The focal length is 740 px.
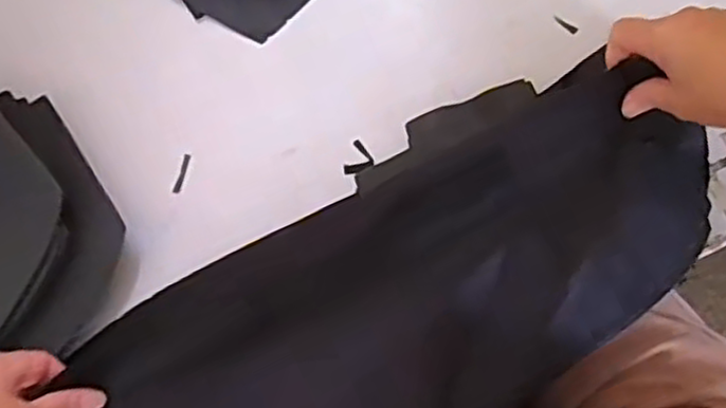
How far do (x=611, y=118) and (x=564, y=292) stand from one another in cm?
12.7

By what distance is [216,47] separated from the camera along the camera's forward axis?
609 millimetres

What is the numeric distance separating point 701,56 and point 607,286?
0.17 m

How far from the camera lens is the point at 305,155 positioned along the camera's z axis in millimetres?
581

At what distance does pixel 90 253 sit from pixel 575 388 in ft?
1.20

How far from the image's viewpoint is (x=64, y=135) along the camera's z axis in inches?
23.41

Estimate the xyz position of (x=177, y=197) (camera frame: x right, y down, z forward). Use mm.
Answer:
(-132, -5, 589)

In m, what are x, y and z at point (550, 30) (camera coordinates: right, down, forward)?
(0.150, -0.136, 0.557)

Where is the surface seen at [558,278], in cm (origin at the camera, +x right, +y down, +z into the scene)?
(13.7, 5.2, 49.0)

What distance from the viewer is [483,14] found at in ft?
1.88

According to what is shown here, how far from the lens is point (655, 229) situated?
496mm

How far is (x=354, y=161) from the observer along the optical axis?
0.57m

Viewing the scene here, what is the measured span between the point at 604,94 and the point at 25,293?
42.3 cm

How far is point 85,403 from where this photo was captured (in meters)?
0.51

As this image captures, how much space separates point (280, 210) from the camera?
1.886ft

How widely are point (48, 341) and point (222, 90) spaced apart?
0.710ft

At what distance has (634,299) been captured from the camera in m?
0.49
